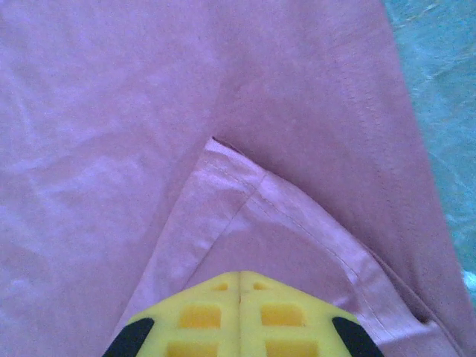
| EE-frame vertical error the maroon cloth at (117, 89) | up 4.5 cm |
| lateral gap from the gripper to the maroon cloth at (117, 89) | left 7.1 cm |
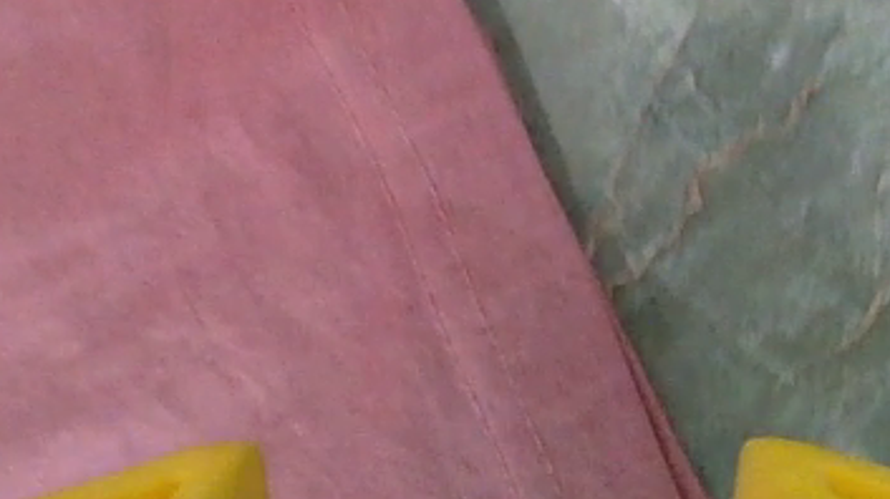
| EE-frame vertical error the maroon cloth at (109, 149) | up 0.3 cm |
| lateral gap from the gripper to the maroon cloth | left 5.8 cm |
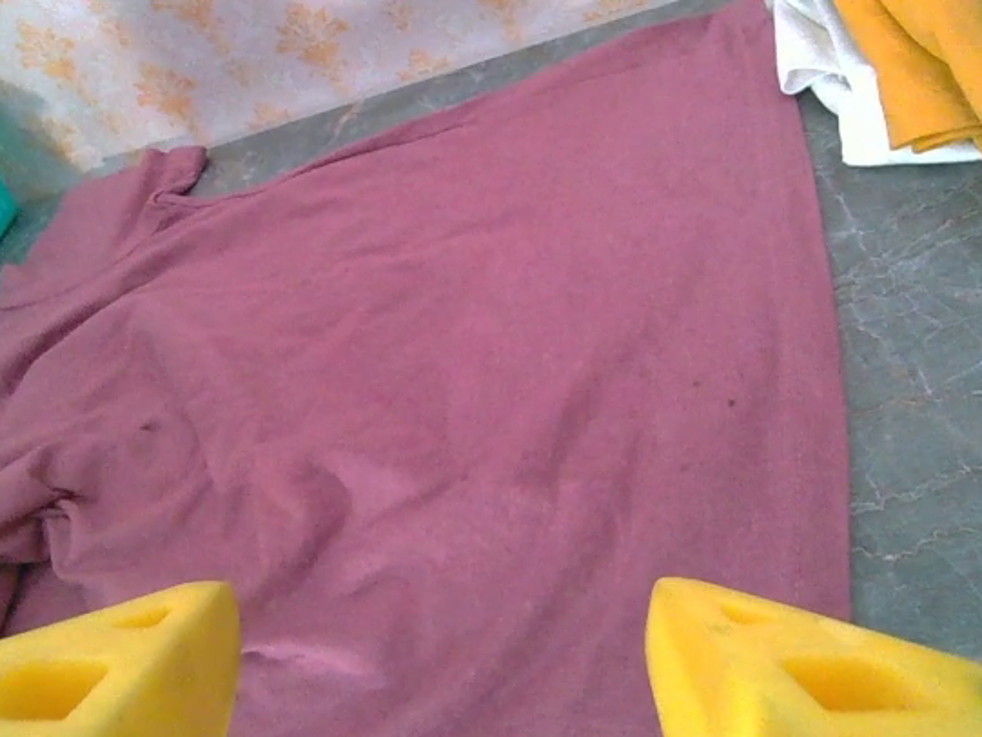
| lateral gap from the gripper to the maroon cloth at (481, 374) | right 1.8 cm |
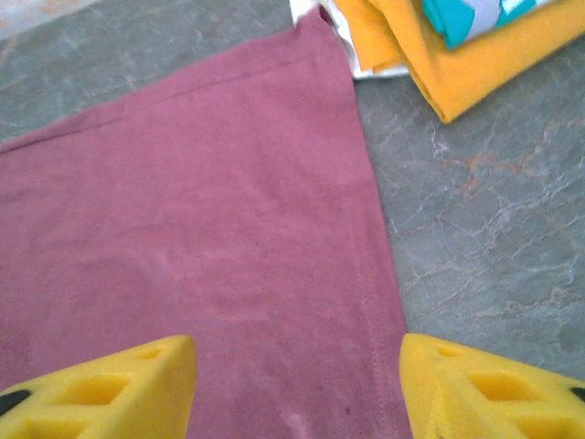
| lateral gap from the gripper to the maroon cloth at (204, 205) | left 6.3 cm |
